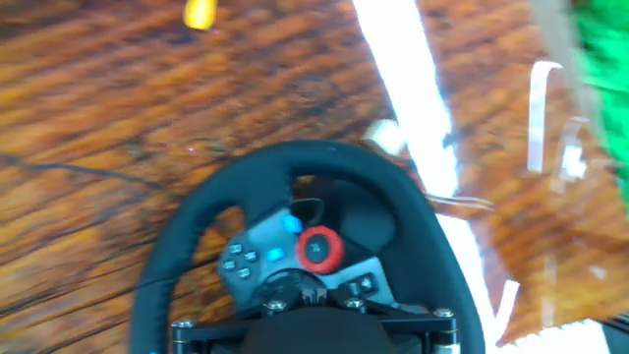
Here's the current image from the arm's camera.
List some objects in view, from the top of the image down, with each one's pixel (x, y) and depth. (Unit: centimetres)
white plastic strip: [541, 71]; 51.8 cm
small white block: [384, 137]; 51.6 cm

